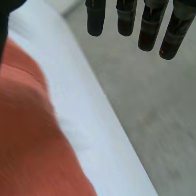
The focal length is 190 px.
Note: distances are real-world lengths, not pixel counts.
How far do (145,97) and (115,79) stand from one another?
131 millimetres

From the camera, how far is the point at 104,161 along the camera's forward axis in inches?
16.78

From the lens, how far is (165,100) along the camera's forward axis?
1.969 feet

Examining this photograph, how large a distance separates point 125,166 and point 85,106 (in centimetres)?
18.5

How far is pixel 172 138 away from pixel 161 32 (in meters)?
0.35

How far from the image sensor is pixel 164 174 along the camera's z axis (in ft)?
1.83

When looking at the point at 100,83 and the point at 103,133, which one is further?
the point at 100,83

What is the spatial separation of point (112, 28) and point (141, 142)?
1.469 feet

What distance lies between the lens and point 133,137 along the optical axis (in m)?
0.62

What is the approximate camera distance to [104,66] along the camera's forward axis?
0.72 m

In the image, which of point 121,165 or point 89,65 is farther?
point 89,65

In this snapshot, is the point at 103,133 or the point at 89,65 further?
the point at 89,65

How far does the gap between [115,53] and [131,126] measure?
0.913ft

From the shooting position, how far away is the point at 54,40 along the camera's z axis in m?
0.59

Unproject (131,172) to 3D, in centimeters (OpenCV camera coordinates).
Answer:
(8.7, 19.7, 49.6)

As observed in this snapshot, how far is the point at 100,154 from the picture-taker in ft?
1.40

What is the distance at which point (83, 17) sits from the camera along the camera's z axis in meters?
0.83

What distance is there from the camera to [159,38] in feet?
2.12

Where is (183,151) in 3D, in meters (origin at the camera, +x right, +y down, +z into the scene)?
(0.245, 0.155, 0.548)

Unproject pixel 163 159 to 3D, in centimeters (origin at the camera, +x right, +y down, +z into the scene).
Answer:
(19.6, 18.2, 56.6)

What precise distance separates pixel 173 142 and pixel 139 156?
11.1 cm
